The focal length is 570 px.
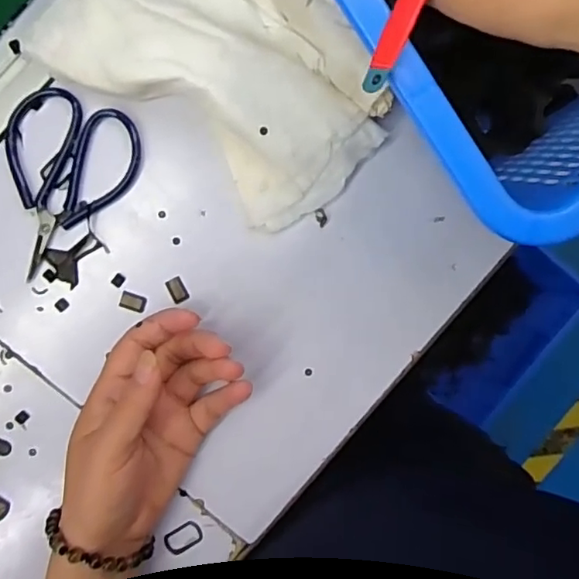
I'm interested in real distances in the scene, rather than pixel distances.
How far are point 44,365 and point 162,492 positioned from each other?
113 mm

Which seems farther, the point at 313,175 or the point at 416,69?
the point at 313,175

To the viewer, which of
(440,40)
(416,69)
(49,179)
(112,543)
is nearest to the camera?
(416,69)

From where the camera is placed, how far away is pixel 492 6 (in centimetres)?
24.1

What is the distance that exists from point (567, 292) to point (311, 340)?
780 millimetres

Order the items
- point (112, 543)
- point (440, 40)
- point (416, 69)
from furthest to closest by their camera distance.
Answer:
point (112, 543)
point (440, 40)
point (416, 69)

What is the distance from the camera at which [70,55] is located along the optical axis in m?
0.353

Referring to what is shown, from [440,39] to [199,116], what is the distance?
154mm

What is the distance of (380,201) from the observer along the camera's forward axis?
37.9 centimetres

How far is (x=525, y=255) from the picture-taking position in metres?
1.035

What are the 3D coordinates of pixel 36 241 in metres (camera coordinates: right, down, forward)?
(-0.161, -0.031, 0.360)

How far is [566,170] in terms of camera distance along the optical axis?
307mm

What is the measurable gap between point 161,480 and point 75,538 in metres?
0.057

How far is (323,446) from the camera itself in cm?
38.7

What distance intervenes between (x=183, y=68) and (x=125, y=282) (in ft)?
0.458

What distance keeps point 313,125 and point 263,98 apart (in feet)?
0.113

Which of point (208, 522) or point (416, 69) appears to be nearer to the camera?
point (416, 69)

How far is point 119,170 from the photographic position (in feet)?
1.194

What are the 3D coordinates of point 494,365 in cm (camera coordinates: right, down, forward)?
(40.3, 15.0, 111.2)

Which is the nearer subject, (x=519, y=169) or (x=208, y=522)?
(x=519, y=169)

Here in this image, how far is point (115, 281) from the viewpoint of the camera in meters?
0.370

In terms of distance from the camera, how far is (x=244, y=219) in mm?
372

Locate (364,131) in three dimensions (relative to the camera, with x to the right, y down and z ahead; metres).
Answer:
(0.048, -0.099, 0.357)
